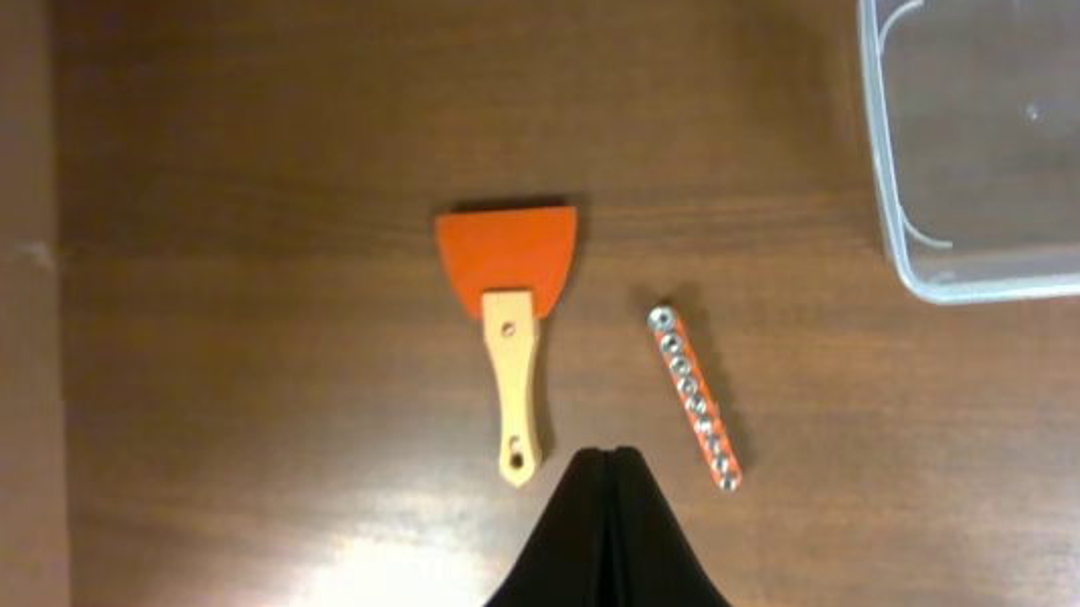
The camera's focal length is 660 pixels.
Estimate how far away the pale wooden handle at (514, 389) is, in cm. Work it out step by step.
Real size: about 12.7 cm
Opposite edges: (508, 293), (520, 484)
Size in pixels = sqrt((520 - 508)^2 + (484 - 293)^2) = 191 px
Distance from the camera = focal length * real size / size in pixels = 660 * 12.7 / 191 = 43.9 cm
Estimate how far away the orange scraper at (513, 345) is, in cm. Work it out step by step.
Real size: about 17.9 cm
Opposite edges: (505, 212), (523, 482)
Size in pixels = sqrt((523 - 505)^2 + (482 - 212)^2) = 271 px
Distance from the camera = focal length * real size / size in pixels = 660 * 17.9 / 271 = 43.6 cm
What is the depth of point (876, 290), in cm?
39.5
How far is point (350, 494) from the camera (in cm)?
48.3
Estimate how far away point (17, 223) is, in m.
0.516
